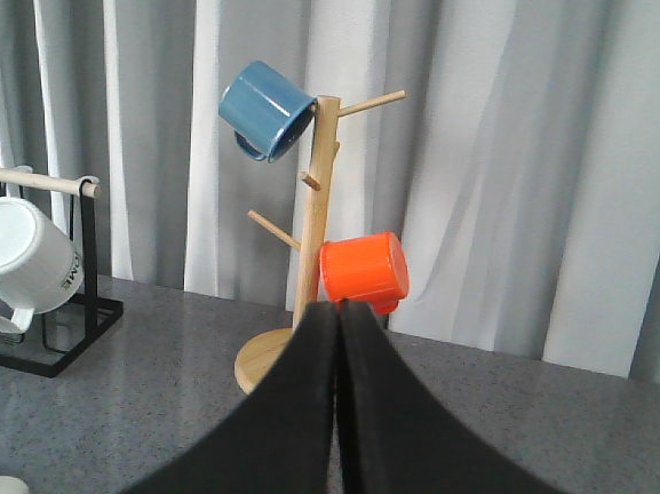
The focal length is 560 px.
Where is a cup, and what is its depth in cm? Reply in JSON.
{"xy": [28, 265], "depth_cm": 48.9}
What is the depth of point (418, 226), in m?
0.65
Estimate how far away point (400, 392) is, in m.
0.08
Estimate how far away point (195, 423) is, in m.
0.51
